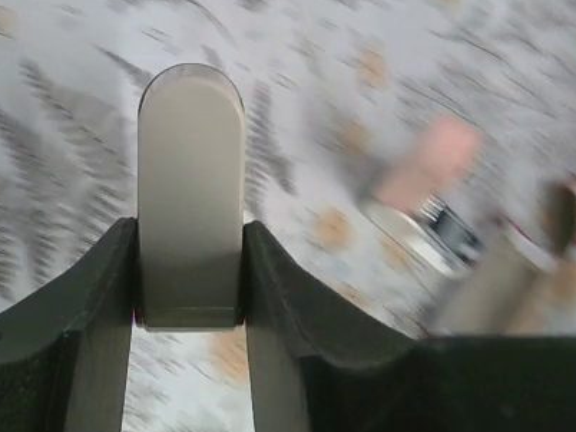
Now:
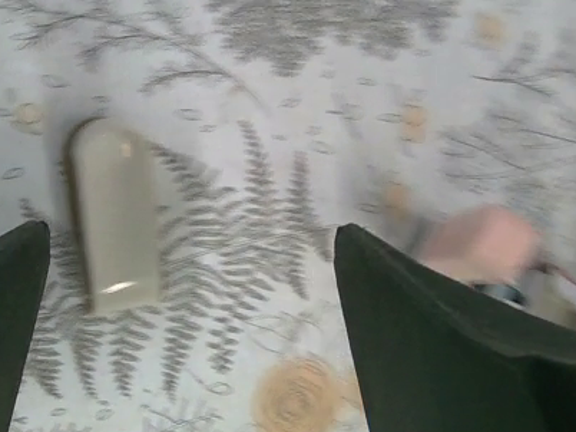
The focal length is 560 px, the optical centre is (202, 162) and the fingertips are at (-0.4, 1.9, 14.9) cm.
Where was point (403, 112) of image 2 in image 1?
[362, 57]
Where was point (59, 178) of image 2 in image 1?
[26, 82]
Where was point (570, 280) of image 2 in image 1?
[524, 235]
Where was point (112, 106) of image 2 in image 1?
[83, 19]
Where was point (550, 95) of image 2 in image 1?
[503, 59]
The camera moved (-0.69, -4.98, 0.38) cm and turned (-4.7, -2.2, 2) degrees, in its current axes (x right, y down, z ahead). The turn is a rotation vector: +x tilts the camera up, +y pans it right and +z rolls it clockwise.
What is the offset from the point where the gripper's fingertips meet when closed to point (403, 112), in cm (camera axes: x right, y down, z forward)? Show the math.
Same point in image 1: (362, 57)
Lens distortion: small
Corrected for the turn = (362, 57) rotated by (4.7, 2.2, -2) degrees = (384, 1)
Disparity in y = 1 − 112 = -111 px
Pixels from centre = 1 − 162 = -161 px
Depth = (focal length × move down − pixels from centre × move ahead) ÷ disparity = (560 × (-4.98) − (-161) × 0.38) ÷ (-111) = (-2788.8 − (-61.18)) ÷ (-111) = -2727.62 ÷ (-111) = 24.6 cm
Right of the camera = (x − centre x) × depth ÷ focal length = (403 − 202) × 24.6 ÷ 560 = 8.8 cm
Down from the camera = (y − centre y) × depth ÷ focal length = (112 − 162) × 24.6 ÷ 560 = -2.2 cm
Offset = (right, down, depth) − fingertips = (8.8, -2.2, 24.6) − (-0.4, 1.9, 14.9) = (9.2, -4.1, 9.7) cm
Is that point where the fingertips would close? no
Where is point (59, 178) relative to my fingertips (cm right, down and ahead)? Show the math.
Same point in image 1: (26, 82)
Lens distortion: small
Corrected for the turn = (26, 82) rotated by (4.7, 2.2, -2) degrees = (43, 42)
Disparity in y = 42 − 178 = -136 px
Pixels from centre = 42 − 162 = -120 px
Depth = (focal length × move down − pixels from centre × move ahead) ÷ disparity = (560 × (-4.98) − (-120) × 0.38) ÷ (-136) = (-2788.8 − (-45.6)) ÷ (-136) = -2743.2 ÷ (-136) = 20.2 cm
Right of the camera = (x − centre x) × depth ÷ focal length = (59 − 202) × 20.2 ÷ 560 = -5.2 cm
Down from the camera = (y − centre y) × depth ÷ focal length = (178 − 162) × 20.2 ÷ 560 = 0.6 cm
Offset = (right, down, depth) − fingertips = (-5.2, 0.6, 20.2) − (-0.4, 1.9, 14.9) = (-4.8, -1.3, 5.3) cm
Is that point where the fingertips would close? no
